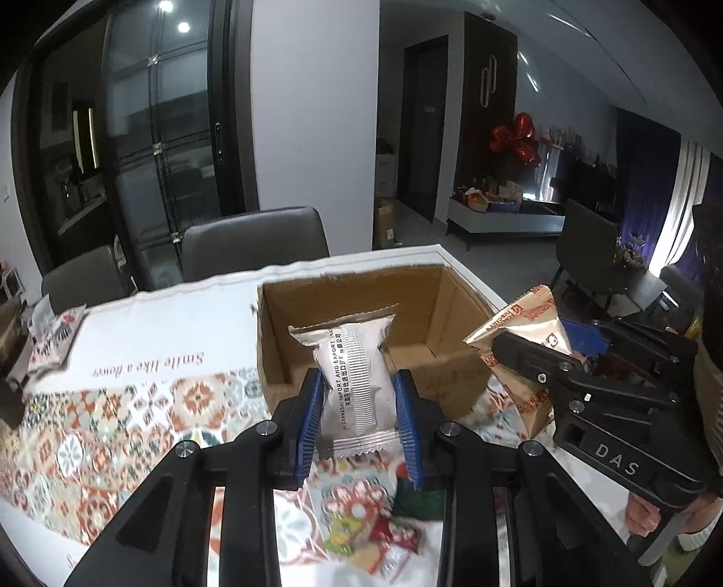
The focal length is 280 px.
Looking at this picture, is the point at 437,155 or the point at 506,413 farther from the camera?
the point at 437,155

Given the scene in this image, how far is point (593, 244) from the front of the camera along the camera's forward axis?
1.002 m

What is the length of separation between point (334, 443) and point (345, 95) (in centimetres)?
137.5

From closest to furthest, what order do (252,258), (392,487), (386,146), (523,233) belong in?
(392,487) < (252,258) < (523,233) < (386,146)

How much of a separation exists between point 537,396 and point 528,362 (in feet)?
0.086

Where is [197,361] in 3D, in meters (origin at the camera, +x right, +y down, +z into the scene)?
(-0.263, 0.090, 0.395)

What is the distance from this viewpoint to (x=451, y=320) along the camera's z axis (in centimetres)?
34.9

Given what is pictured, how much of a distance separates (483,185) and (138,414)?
2836mm

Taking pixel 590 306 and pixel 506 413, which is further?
pixel 590 306

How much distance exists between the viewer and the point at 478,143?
2040 mm

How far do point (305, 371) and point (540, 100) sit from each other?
3.394 meters

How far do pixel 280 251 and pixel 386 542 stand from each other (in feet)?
2.044

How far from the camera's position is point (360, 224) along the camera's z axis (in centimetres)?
146.9

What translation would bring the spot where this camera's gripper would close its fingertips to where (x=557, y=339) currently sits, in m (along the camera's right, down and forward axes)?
(0.117, -0.016, 0.001)

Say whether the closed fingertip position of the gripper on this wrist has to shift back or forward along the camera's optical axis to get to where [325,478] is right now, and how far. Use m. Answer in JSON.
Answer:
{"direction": "forward", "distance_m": 0.139}

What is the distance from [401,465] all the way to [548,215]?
3.064 m

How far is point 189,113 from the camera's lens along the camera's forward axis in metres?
0.892

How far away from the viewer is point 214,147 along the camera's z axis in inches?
40.85

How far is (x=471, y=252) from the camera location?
2.305 meters

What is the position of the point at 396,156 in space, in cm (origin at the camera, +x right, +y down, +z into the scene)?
(48.4, -193.5, 315.8)

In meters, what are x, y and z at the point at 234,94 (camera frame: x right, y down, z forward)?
(-0.543, -0.933, 0.861)

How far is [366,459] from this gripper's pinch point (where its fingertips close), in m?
0.215

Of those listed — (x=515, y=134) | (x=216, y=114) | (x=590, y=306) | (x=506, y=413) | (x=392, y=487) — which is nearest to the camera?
(x=392, y=487)

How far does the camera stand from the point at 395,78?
8.443 feet

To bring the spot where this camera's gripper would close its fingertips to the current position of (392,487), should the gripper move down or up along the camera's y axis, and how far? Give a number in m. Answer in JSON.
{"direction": "down", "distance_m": 0.167}

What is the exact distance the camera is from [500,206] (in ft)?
6.910

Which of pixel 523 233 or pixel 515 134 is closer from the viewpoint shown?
pixel 515 134
